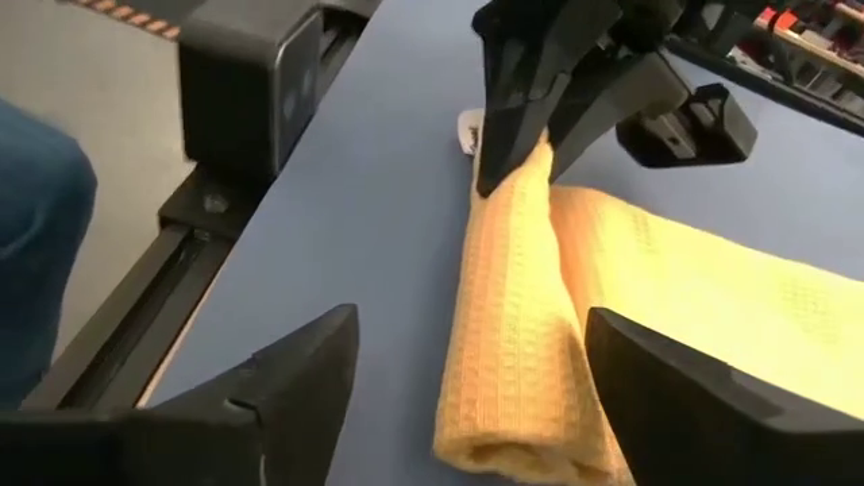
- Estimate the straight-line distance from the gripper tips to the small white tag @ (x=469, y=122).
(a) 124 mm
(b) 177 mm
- (a)
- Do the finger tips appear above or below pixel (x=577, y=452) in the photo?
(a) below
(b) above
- (b)
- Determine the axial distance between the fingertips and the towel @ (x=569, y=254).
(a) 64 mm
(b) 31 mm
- (a)
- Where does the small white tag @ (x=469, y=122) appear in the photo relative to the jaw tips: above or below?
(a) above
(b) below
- (a)
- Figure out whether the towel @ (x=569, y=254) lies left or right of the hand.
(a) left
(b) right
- (b)
